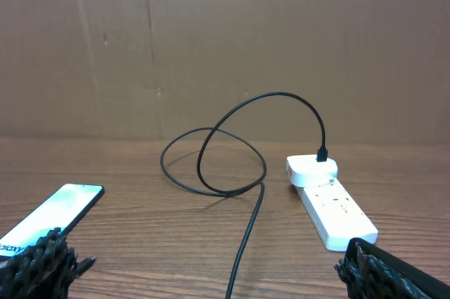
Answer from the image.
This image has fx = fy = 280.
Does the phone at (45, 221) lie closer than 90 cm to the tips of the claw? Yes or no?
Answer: yes
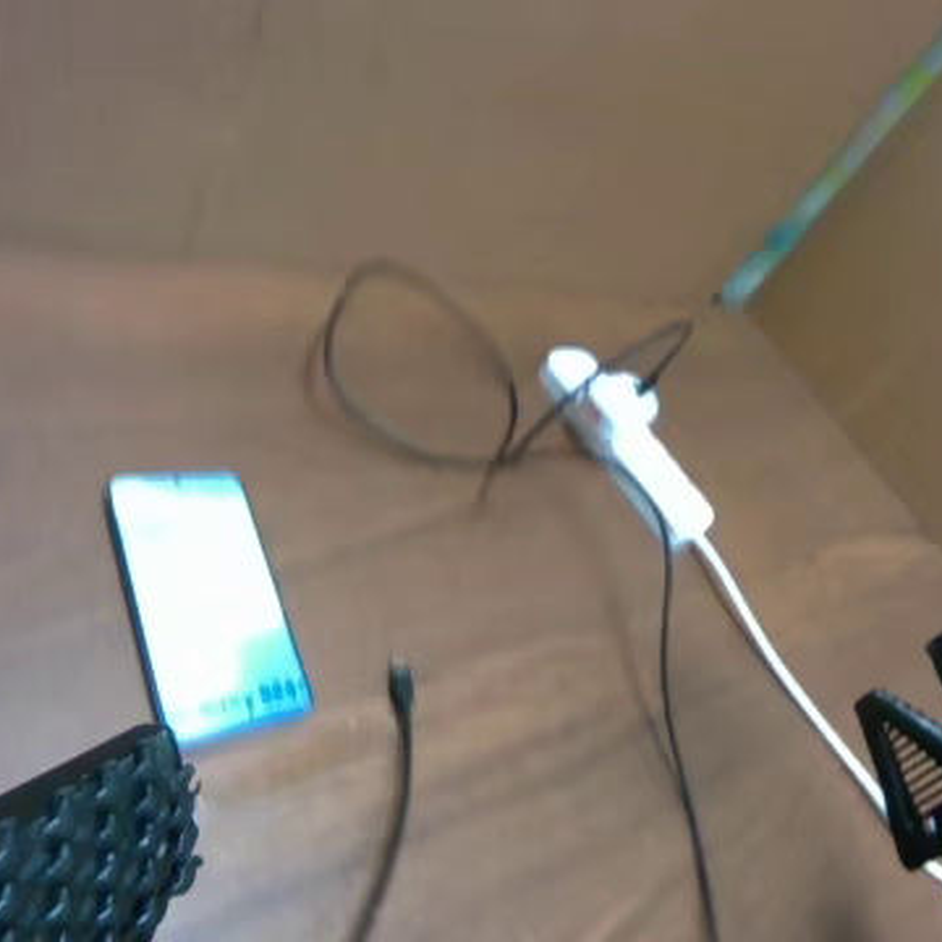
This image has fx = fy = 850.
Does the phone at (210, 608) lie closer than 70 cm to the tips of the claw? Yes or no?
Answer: yes
